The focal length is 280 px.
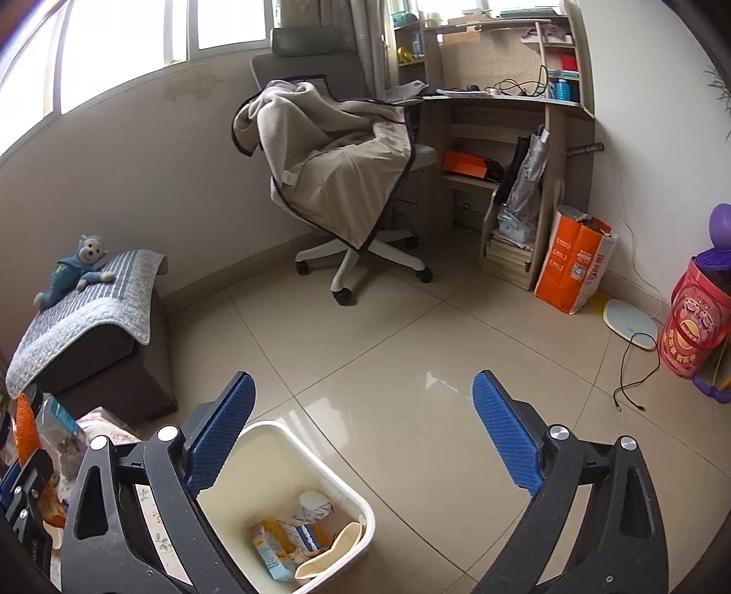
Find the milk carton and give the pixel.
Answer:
(274, 544)

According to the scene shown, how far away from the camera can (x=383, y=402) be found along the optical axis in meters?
0.657

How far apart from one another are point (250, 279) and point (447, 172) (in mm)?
1061

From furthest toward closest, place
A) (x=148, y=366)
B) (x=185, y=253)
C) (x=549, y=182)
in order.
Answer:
(x=185, y=253) → (x=549, y=182) → (x=148, y=366)

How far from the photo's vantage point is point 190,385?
72.2 cm

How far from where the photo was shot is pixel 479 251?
1245 mm

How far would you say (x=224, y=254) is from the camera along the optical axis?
1.143 meters

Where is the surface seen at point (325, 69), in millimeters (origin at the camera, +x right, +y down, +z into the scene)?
(-170, -973, 895)

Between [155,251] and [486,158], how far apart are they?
1.488 meters

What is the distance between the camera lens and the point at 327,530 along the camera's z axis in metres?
0.369

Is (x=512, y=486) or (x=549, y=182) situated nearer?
(x=512, y=486)

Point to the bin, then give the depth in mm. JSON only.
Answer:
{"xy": [255, 487], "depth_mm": 344}

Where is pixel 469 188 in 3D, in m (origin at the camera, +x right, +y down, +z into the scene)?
(0.479, -0.508, 1.172)

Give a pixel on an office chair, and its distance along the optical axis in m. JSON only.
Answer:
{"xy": [304, 67], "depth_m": 0.853}

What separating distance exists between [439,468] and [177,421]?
0.699 meters

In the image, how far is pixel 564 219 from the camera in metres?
0.715

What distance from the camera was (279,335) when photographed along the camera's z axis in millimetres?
891

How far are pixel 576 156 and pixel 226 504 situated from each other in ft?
4.692

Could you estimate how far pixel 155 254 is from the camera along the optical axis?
0.821 meters

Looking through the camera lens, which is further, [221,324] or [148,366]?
[221,324]
